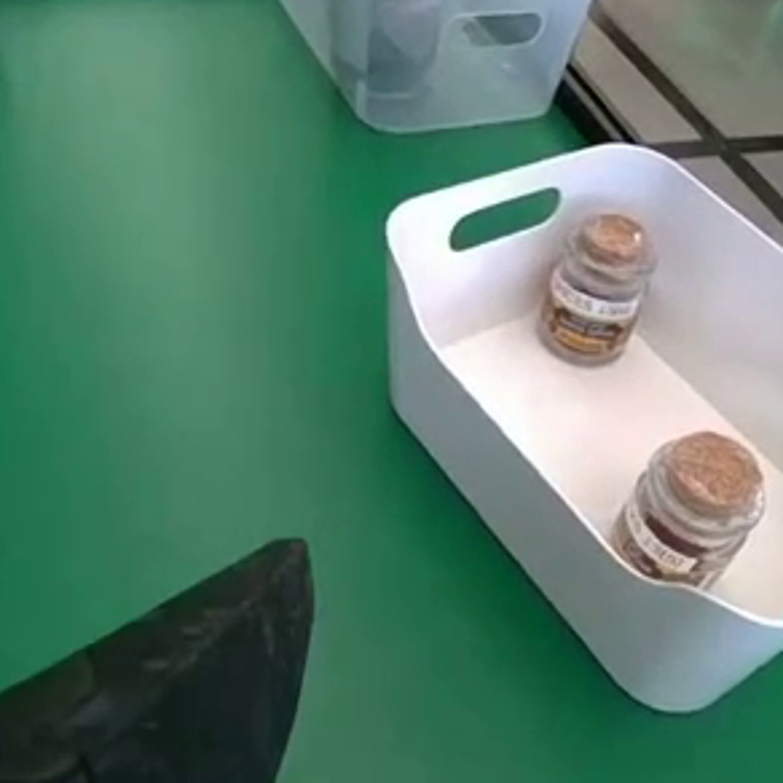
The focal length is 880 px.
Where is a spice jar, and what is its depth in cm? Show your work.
Location: (698, 502)
Edges: (642, 479), (743, 540)
Apparent size = √((743 − 642)² + (540 − 479)²) = 118 px
True size ≈ 3.7 cm
Depth = focal length × true size / apparent size = 880 × 3.7 / 118 = 27.6 cm
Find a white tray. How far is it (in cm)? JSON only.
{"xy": [762, 363], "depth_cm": 35.2}
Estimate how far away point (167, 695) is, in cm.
7.0
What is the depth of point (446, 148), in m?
0.483
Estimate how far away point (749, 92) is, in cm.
251.9
